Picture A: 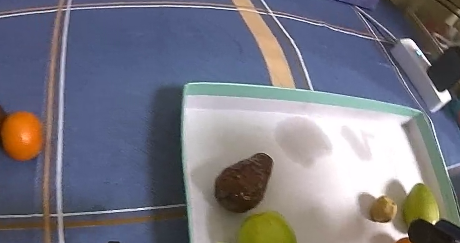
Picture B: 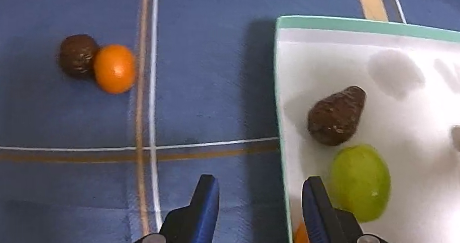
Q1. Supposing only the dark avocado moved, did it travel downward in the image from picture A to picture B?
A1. no

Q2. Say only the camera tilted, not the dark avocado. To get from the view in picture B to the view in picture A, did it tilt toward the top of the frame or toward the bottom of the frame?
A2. toward the top of the frame

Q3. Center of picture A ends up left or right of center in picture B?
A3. right

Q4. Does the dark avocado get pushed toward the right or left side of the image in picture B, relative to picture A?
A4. right

